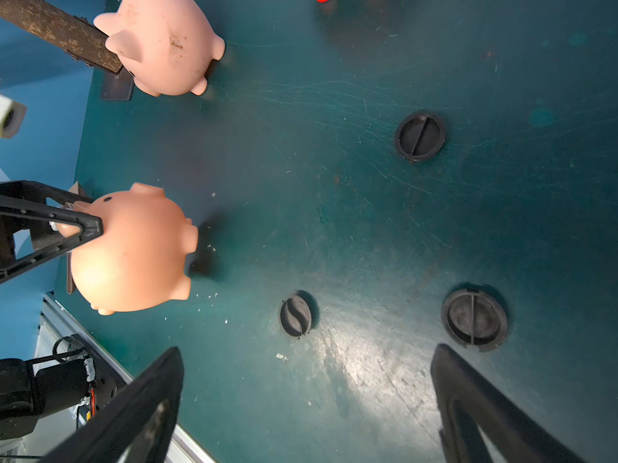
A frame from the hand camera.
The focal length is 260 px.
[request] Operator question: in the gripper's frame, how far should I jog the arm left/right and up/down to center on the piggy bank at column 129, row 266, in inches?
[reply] 6.2 in left, 2.2 in down
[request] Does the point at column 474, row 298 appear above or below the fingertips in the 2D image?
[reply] above
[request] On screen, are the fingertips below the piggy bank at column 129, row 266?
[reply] yes
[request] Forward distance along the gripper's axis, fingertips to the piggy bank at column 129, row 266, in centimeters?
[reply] around 12.9 cm
